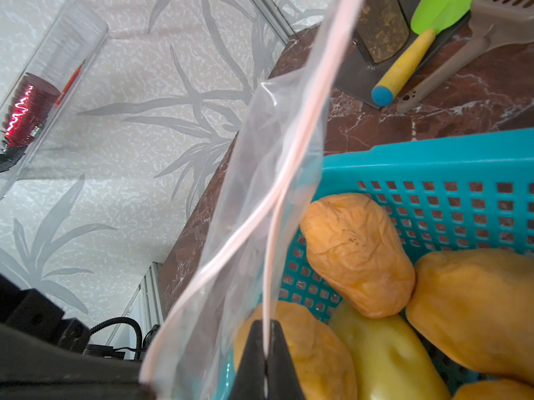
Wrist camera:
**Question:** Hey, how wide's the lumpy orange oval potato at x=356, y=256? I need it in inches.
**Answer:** Looks like 2.3 inches.

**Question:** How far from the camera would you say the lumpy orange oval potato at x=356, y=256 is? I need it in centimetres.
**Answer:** I'd estimate 14.3 centimetres.

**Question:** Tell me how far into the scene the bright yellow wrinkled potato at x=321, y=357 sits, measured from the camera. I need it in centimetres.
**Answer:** Roughly 12.4 centimetres from the viewpoint.

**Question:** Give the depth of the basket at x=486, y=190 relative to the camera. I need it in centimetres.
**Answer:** The basket at x=486, y=190 sits about 11.7 centimetres away.

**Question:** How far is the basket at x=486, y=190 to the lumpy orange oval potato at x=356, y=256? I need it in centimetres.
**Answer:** I get 7.3 centimetres.

